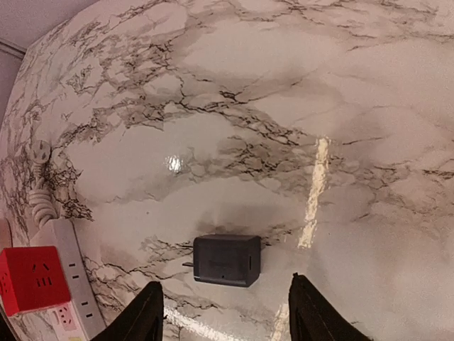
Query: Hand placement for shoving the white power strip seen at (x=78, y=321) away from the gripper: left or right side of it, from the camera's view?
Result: right
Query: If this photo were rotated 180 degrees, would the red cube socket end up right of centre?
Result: yes
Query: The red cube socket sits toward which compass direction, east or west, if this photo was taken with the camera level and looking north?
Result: west
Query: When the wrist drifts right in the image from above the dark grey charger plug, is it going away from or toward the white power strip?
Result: away from
